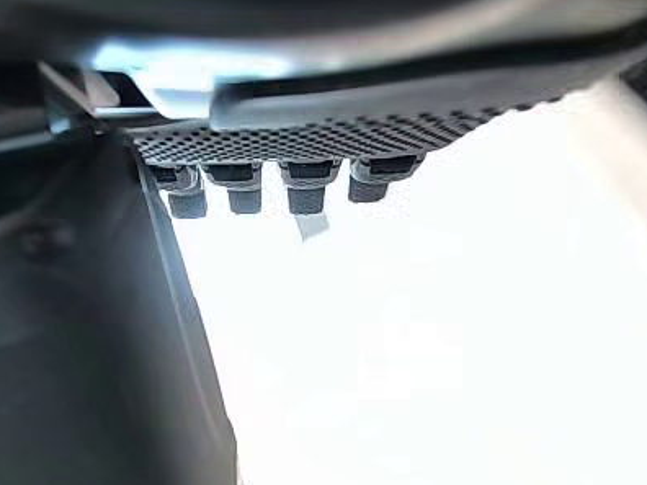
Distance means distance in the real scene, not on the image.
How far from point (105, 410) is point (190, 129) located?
0.150 feet

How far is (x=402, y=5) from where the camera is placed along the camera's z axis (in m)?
0.05

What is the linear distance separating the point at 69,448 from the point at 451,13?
2.26 inches

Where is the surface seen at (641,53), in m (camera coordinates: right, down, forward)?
(0.033, -0.020, 0.060)

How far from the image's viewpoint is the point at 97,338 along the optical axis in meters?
0.05

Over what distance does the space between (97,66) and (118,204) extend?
14mm

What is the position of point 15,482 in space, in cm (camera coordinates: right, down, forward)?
(-3.3, 2.5, 4.7)

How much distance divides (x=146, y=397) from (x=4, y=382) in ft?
0.05

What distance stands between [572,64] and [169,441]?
0.06 metres

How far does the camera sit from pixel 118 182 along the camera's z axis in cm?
5.2

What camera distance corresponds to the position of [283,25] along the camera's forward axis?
4.9cm

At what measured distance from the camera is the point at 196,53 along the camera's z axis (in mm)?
51

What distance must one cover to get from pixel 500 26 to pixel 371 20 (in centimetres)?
1.3

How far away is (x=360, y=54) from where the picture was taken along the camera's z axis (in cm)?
5.4

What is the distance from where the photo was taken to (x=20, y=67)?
4.8cm

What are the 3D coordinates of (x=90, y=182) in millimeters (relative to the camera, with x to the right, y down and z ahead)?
(-23, -6, 49)

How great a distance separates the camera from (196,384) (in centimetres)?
6.2

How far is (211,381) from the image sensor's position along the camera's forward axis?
0.07 metres
